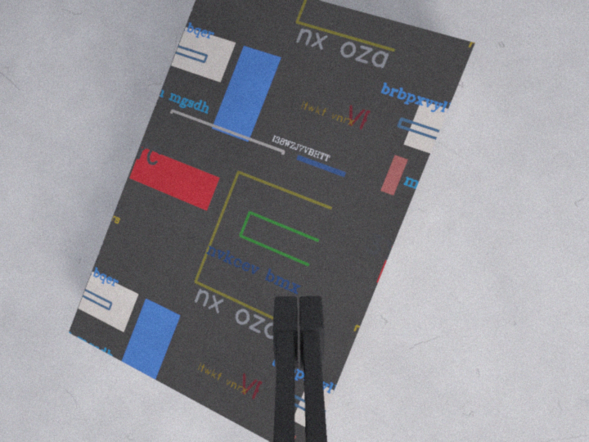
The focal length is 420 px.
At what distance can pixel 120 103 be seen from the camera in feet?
0.775

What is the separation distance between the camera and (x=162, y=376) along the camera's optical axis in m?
0.197

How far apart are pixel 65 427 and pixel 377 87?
0.242 meters

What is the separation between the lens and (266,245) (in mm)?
190

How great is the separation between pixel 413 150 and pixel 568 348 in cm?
10.9

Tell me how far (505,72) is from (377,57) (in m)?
0.062

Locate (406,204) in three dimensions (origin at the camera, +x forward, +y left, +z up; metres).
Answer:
(0.177, -0.048, 0.007)

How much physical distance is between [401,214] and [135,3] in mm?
190

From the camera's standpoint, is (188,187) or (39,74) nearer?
(188,187)

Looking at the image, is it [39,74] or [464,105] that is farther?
[39,74]

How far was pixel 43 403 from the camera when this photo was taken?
0.776 ft

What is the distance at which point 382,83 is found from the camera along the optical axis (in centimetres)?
18.2

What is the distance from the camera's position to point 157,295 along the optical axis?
200 mm

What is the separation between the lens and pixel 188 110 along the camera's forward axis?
0.202 meters

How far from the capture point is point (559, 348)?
0.182m

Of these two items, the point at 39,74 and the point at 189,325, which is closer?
the point at 189,325

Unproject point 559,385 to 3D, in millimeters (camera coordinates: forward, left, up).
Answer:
(181, -114, -71)
